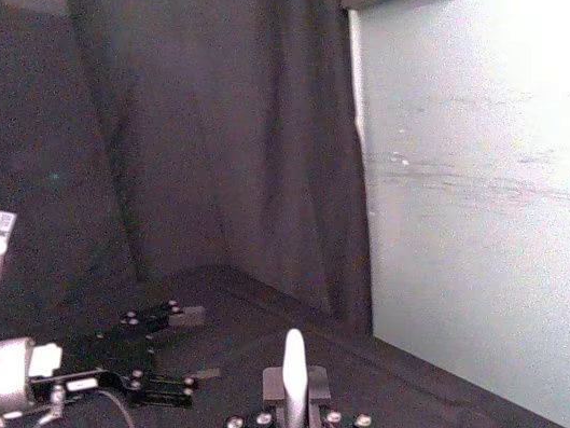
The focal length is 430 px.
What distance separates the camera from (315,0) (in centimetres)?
81.3

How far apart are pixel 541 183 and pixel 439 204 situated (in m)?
0.178

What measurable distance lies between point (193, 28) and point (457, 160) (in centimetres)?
52.4

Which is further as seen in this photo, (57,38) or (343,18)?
(343,18)

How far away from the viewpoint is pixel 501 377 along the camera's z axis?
775mm

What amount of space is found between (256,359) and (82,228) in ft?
1.393

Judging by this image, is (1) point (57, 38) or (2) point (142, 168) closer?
(1) point (57, 38)

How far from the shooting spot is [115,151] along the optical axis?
75.4 cm

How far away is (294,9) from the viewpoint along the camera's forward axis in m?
0.815

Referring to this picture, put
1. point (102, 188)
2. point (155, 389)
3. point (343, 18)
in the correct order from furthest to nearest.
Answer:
point (343, 18)
point (102, 188)
point (155, 389)

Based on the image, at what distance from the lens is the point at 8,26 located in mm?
632

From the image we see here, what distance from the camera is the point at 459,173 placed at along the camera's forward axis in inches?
29.59

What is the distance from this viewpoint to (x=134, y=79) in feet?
2.433

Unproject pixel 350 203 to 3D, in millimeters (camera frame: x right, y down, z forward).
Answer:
(136, -22, 891)

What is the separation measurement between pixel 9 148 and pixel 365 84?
660 mm

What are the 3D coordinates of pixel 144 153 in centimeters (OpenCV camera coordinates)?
(-26.2, -11.3, 78.2)

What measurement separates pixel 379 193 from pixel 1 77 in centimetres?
71.2

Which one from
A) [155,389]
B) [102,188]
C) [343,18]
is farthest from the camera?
[343,18]

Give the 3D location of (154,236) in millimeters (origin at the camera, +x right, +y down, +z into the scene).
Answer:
(-259, 45, 832)

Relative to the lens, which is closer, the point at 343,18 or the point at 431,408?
the point at 431,408

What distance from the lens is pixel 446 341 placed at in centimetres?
85.1

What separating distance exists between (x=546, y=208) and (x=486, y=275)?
0.521ft

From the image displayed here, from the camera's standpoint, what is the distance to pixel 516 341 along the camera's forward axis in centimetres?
73.7
